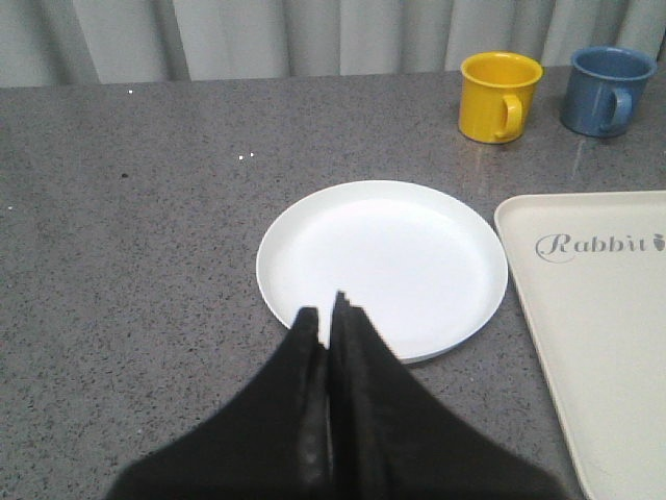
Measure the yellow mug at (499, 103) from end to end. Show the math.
Actual size ≈ 9.5 cm
Endpoints: (498, 143), (502, 52)
Size in pixels = √((502 − 498)² + (143 − 52)²) = 91 px
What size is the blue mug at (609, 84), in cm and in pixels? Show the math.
Actual size ≈ 9.3 cm
Endpoints: (599, 136), (617, 47)
Size in pixels = √((617 − 599)² + (136 − 47)²) = 91 px
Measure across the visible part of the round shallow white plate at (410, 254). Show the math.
Actual size ≈ 18.3 cm
Endpoints: (262, 241), (503, 293)
Size in pixels = √((503 − 262)² + (293 − 241)²) = 247 px
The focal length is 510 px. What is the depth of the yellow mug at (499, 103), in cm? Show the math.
Depth = focal length × actual size / size in pixels = 510 × 9.5 / 91 = 53.2 cm
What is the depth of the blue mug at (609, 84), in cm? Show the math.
Depth = focal length × actual size / size in pixels = 510 × 9.3 / 91 = 52.1 cm
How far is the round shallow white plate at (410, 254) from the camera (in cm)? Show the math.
Depth = focal length × actual size / size in pixels = 510 × 18.3 / 247 = 37.8 cm
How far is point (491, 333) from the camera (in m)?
0.349
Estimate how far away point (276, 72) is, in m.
0.662
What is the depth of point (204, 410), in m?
0.317
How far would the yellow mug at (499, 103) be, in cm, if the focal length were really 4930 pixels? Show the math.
Depth = focal length × actual size / size in pixels = 4930 × 9.5 / 91 = 514.7 cm
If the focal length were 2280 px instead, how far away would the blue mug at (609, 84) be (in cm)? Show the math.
Depth = focal length × actual size / size in pixels = 2280 × 9.3 / 91 = 233.0 cm
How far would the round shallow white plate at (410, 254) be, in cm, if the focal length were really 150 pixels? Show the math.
Depth = focal length × actual size / size in pixels = 150 × 18.3 / 247 = 11.1 cm
